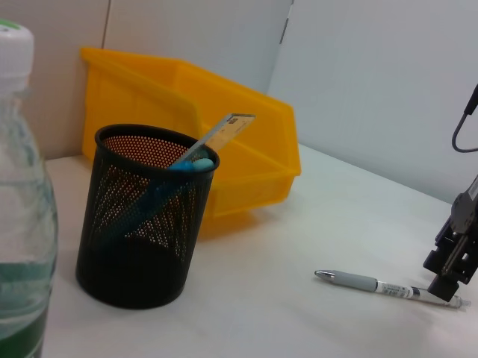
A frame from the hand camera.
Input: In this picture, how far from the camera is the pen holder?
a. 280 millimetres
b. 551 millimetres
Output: a. 280 millimetres
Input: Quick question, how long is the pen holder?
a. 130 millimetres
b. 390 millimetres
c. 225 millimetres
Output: a. 130 millimetres
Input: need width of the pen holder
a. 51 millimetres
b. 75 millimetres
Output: b. 75 millimetres
